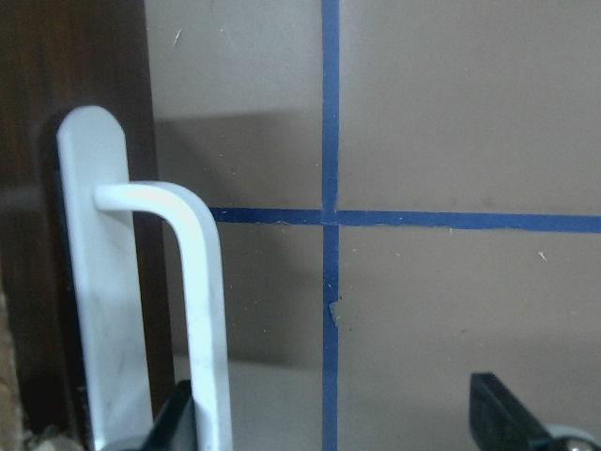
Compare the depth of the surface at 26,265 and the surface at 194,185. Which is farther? The surface at 194,185
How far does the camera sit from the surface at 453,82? Around 24.5 cm
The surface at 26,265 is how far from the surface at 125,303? Around 3.6 cm
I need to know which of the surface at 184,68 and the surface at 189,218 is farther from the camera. The surface at 184,68
